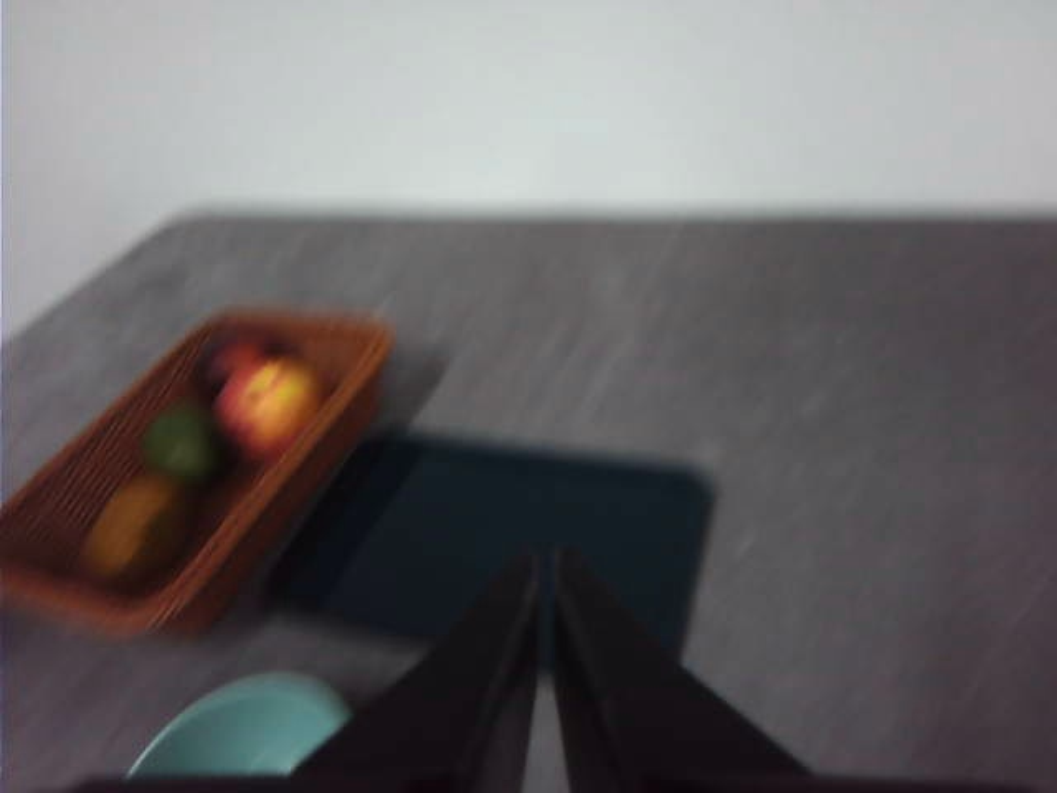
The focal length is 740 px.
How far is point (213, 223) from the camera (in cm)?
92.8
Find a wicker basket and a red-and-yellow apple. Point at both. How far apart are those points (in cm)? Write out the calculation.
Wicker basket: at (243, 512), depth ≈ 45.8 cm
Red-and-yellow apple: at (270, 400), depth ≈ 53.7 cm
Offset in the image plane ≈ 6.9 cm
Depth offset = 53.7 - 45.8 = 7.9 cm
Straight-line distance = √(offset in the image plane² + depth offset²) = √(6.9² + 7.9²) = 10.5 cm
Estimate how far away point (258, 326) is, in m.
0.625
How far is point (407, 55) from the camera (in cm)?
72.4
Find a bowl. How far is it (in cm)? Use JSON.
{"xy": [258, 726], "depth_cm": 38.0}
